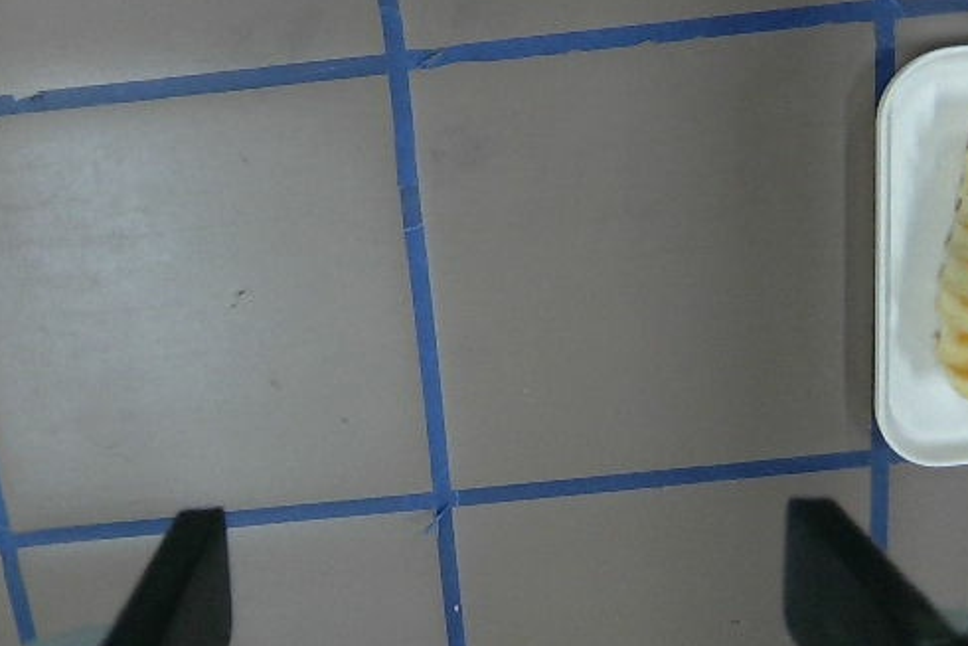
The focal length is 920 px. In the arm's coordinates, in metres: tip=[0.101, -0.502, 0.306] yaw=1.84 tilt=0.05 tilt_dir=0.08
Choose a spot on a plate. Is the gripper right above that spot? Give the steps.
Plate: pixel (935, 99)
Where the gripper would land: (463, 209)
Error right in the image: about 0.231 m
Error up in the image: about 0.052 m
Image right, in the arm's axes = (cos(yaw), sin(yaw)) = (cos(1.84), sin(1.84)) = (-0.266, 0.964)
Image up, in the arm's axes = (-sin(yaw), cos(yaw)) = (-0.964, -0.266)
Move = error right * image right + error up * image up = 0.231 * (-0.266, 0.964) + 0.052 * (-0.964, -0.266) = (-0.112, 0.209) m
Target = tip + move = (0.101, -0.502) + (-0.112, 0.209) = (-0.011, -0.293) m
Distance to move = sqrt((-0.112)^2 + 0.209^2) = 0.237 m
Lined up (within 0.02 m)? 0.237 >= 0.02, so no
